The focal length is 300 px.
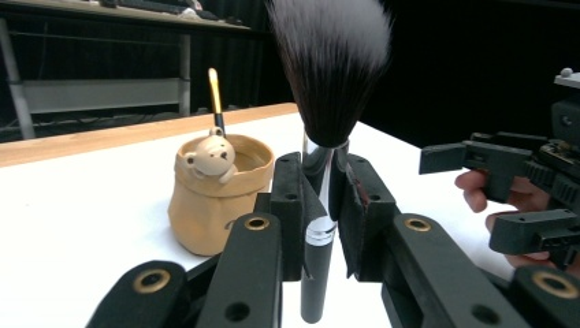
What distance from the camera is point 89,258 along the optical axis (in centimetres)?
21.9

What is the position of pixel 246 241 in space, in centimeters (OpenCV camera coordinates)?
(-0.9, 1.7, 6.5)

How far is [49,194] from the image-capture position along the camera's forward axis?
0.884 feet

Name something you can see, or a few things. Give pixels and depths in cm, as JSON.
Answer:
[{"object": "brush", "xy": [333, 67], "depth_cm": 7.0}]

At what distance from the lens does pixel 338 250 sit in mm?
277

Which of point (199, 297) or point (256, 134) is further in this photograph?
point (256, 134)

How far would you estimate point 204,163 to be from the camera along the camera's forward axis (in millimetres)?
192

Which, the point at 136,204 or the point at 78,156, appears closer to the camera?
the point at 136,204

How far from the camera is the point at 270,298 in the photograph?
4.9 cm

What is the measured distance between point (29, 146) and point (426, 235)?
0.459 m

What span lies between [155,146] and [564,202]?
15.82 inches

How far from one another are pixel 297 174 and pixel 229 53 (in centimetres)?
227.4

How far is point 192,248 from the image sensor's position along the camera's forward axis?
0.763 ft

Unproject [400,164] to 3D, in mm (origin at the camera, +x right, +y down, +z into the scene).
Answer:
(174, 0, 470)

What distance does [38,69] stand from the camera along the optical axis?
1.296 m

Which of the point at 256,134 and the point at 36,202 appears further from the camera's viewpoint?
the point at 256,134

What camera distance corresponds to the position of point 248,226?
70mm

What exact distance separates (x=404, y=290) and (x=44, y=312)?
218mm
